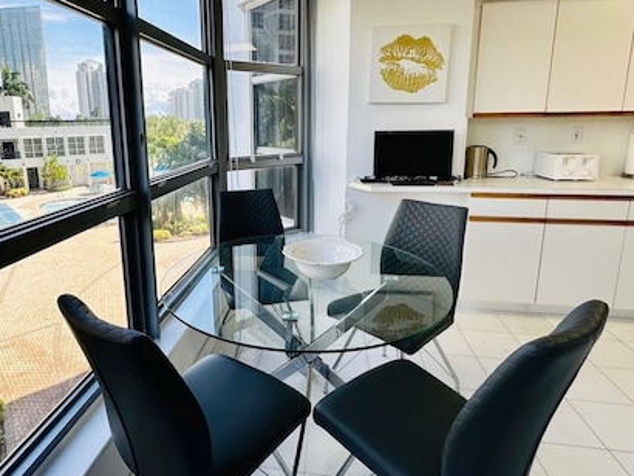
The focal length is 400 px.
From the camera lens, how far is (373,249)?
231cm

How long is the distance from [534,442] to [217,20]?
104 inches

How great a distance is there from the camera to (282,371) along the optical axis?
1918 mm

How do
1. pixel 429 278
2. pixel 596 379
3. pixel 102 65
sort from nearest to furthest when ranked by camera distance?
pixel 102 65 < pixel 429 278 < pixel 596 379

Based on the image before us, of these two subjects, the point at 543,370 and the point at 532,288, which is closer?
the point at 543,370

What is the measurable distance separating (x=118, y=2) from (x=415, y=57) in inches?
82.2

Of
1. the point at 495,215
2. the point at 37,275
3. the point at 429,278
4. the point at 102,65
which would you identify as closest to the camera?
the point at 37,275

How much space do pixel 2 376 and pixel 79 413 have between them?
42 centimetres

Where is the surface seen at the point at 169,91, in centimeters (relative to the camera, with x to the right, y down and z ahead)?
(-79, -77, 196)

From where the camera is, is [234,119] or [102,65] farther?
[234,119]

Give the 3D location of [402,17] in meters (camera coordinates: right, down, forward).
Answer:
(0.58, -1.56, 2.81)

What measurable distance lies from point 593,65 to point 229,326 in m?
2.98

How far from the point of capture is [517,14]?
2.84 m

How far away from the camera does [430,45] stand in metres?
2.83

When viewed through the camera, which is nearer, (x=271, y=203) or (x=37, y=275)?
(x=37, y=275)

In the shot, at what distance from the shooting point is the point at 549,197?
9.44 ft

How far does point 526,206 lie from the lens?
114 inches

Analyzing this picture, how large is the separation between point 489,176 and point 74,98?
2.91 m

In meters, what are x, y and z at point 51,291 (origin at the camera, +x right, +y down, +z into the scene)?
(-0.88, 0.17, 1.24)

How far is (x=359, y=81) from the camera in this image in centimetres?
292

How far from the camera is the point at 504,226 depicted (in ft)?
9.67

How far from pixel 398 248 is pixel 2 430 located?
1.94 m

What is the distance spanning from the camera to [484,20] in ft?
9.41
